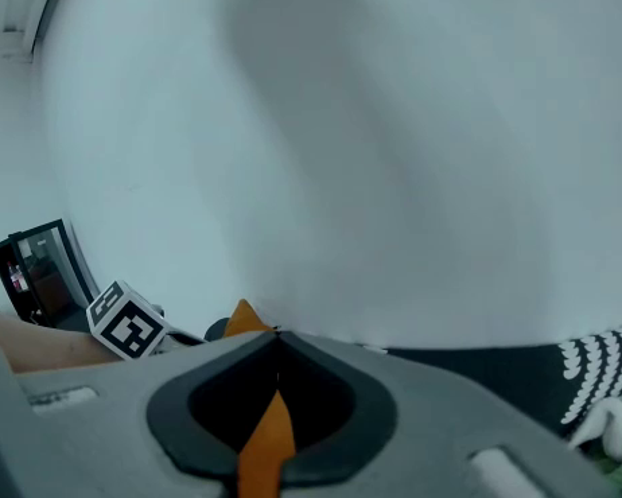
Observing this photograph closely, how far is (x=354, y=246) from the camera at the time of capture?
30.4 cm

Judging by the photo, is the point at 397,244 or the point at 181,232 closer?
the point at 397,244

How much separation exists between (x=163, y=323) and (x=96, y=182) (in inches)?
29.80

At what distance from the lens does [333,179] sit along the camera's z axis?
0.896 feet

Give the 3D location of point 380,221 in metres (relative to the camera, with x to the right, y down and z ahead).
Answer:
(0.097, -0.037, 0.278)

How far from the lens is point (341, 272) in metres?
0.33

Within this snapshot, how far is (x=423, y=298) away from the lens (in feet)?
0.99

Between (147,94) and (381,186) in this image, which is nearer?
(381,186)

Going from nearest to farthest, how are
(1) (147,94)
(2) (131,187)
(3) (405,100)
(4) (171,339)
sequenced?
(3) (405,100) < (4) (171,339) < (1) (147,94) < (2) (131,187)

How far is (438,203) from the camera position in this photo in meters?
0.25

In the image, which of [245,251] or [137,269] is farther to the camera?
[137,269]

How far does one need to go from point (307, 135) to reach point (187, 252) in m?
0.38

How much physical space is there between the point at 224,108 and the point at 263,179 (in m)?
0.14

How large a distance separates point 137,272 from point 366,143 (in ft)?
2.62

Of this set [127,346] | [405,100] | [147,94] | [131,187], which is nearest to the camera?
[127,346]

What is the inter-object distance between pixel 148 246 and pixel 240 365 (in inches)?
23.74

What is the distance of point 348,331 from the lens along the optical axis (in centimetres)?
37.2

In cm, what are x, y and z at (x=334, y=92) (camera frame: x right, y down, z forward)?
(3.7, -20.2, 22.3)

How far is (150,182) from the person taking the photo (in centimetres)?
38.2

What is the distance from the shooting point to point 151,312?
0.599ft

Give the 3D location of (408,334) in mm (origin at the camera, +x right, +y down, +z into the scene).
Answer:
(171, 149, 336)

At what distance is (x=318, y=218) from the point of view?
0.992ft

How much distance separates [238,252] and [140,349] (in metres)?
0.24
